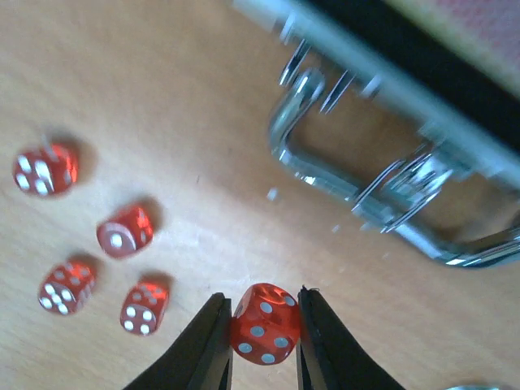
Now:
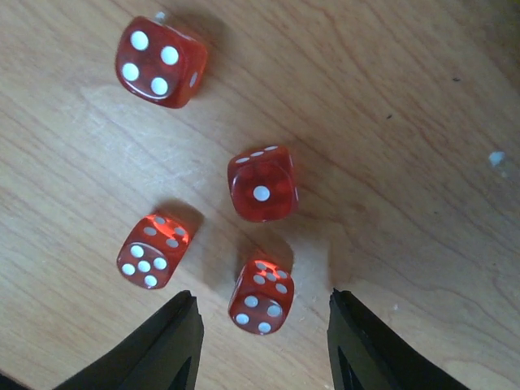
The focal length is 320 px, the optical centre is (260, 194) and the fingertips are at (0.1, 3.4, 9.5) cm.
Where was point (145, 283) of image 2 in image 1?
[60, 311]
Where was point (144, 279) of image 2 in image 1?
[58, 309]
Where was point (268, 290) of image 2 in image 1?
[143, 304]
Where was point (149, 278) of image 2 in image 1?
[61, 307]
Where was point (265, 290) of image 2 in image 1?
[141, 304]
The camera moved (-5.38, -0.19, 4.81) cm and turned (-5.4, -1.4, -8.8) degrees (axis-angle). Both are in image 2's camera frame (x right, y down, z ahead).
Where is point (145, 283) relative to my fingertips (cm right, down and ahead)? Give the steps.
Match in image 1: (60, 311)
Lens distortion: small
Corrected for the turn = (60, 311) rotated by (5.4, 1.4, 8.8) degrees = (63, 247)
Shift in x = 63 − 145 = -82 px
Pixels from centre = 63 − 260 = -197 px
Depth = (focal length × move right − pixels from centre × move ahead) / shift = (320 × (-5.38) − (-197) × 4.81) / (-82) = (-1721.6 − (-947.57)) / (-82) = -774.03 / (-82) = 9.4 cm
Right of the camera = (x − centre x) × depth / focal length = (145 − 260) × 9.4 / 320 = -3.4 cm
Down from the camera = (y − centre y) × depth / focal length = (283 − 194) × 9.4 / 320 = 2.6 cm
From the fingertips = (right, down, depth) − fingertips = (-3.4, 2.6, 9.4) − (0.1, 3.4, 9.5) = (-3.5, -0.8, -0.1) cm
Would closing now pinch that exact spot? maybe
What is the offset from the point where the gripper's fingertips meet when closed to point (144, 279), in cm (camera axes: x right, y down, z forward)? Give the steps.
Match in image 1: (58, 309)
Lens distortion: small
Corrected for the turn = (58, 309) rotated by (5.4, 1.4, 8.8) degrees = (61, 245)
Shift in x = 61 − 144 = -83 px
Pixels from centre = 61 − 260 = -199 px
Depth = (focal length × move right − pixels from centre × move ahead) / shift = (320 × (-5.38) − (-199) × 4.81) / (-83) = (-1721.6 − (-957.19)) / (-83) = -764.41 / (-83) = 9.2 cm
Right of the camera = (x − centre x) × depth / focal length = (144 − 260) × 9.2 / 320 = -3.3 cm
Down from the camera = (y − centre y) × depth / focal length = (279 − 194) × 9.2 / 320 = 2.4 cm
From the fingertips = (right, down, depth) − fingertips = (-3.3, 2.4, 9.2) − (0.1, 3.4, 9.5) = (-3.4, -1.0, -0.3) cm
Would closing now pinch that exact spot? maybe
